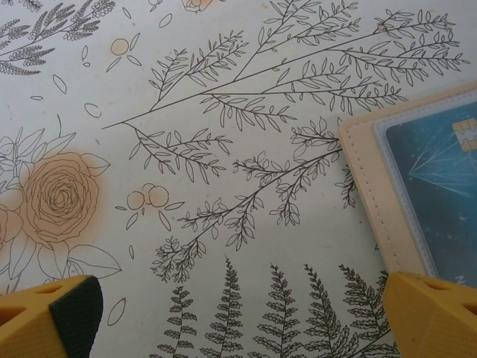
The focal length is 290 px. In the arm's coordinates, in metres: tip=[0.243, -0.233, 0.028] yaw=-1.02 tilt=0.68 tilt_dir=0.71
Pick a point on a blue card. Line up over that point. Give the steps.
Blue card: pixel (433, 147)
Spot straight below the gripper: (248, 280)
Offset right in the image ~ 0.069 m
Offset up in the image ~ 0.047 m
Image right, in the arm's axes = (cos(yaw), sin(yaw)) = (cos(-1.02), sin(-1.02)) = (0.523, -0.852)
Image up, in the arm's axes = (-sin(yaw), cos(yaw)) = (0.852, 0.523)
Move = offset right * image right + offset up * image up = 0.069 * (0.523, -0.852) + 0.047 * (0.852, 0.523) = (0.076, -0.034) m
New position = tip + move = (0.243, -0.233) + (0.076, -0.034) = (0.319, -0.267) m
Length of the move = sqrt(0.076**2 + (-0.034)**2) = 0.083 m
Lined up already (within 0.02 m)? 0.083 >= 0.02, so no
